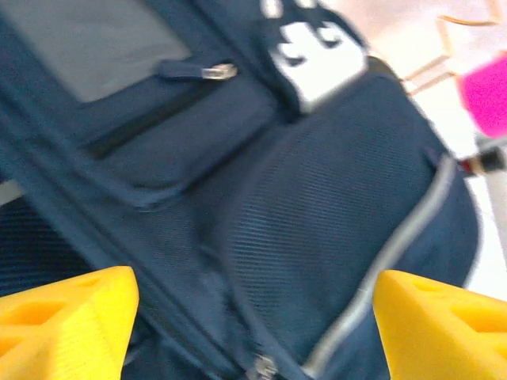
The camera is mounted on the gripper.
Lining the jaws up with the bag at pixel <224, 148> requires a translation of 19 mm left and 6 mm up.
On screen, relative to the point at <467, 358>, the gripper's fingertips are higher.
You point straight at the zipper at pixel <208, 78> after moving 30 mm left and 38 mm up.
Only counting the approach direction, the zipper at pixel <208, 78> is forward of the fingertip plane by 131 mm.
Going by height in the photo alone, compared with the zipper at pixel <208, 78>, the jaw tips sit lower.
